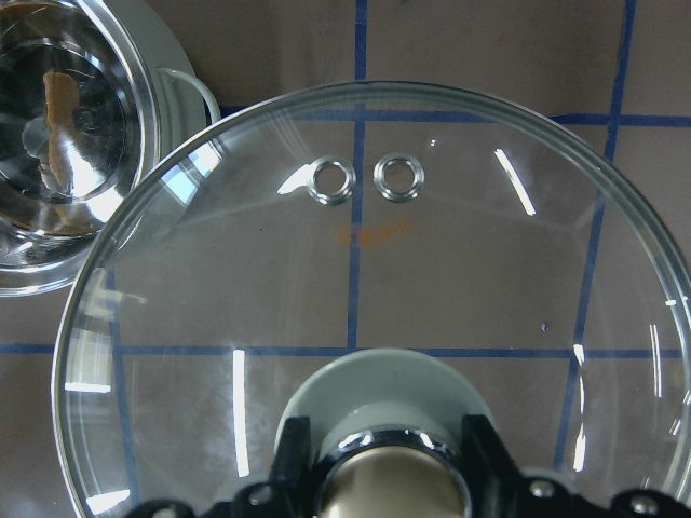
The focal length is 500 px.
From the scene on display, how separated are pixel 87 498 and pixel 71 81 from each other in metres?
0.34

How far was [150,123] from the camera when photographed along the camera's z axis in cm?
32.6

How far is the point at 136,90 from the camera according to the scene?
1.054ft

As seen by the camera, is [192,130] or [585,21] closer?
[192,130]

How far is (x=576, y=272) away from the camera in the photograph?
0.46 metres

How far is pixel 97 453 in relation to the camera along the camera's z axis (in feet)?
0.70

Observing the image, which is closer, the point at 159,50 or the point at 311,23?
the point at 159,50

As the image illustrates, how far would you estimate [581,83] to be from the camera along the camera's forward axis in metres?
0.45

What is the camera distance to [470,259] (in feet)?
1.55

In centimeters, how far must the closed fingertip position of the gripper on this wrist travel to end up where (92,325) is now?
13.7

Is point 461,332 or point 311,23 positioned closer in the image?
point 311,23

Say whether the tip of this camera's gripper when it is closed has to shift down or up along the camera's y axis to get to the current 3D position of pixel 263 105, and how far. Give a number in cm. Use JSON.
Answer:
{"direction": "up", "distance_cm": 12.3}

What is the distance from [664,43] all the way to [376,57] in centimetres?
25.8

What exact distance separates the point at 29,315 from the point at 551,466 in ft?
1.72

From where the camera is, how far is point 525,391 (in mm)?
488

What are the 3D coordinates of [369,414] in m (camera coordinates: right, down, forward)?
(0.005, 0.045, 0.142)

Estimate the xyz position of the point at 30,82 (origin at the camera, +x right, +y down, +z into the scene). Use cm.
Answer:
(-26.2, -14.1, 40.4)

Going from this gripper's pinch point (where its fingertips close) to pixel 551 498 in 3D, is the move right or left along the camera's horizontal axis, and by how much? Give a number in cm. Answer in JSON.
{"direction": "right", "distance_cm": 3.2}

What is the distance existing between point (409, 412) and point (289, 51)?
379 mm

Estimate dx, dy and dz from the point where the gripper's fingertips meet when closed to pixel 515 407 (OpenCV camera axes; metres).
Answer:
(0.147, 0.087, 0.322)

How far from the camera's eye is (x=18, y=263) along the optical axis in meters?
0.37

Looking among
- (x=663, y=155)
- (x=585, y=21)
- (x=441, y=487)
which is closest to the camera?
(x=441, y=487)

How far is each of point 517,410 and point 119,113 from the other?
1.464ft

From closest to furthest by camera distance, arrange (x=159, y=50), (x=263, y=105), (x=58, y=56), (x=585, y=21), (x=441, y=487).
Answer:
(x=441, y=487) < (x=263, y=105) < (x=159, y=50) < (x=58, y=56) < (x=585, y=21)

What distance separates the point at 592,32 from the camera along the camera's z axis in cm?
44.0

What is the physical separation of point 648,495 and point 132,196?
0.655ft

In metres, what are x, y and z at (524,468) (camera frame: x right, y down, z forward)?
(0.159, 0.197, 0.460)
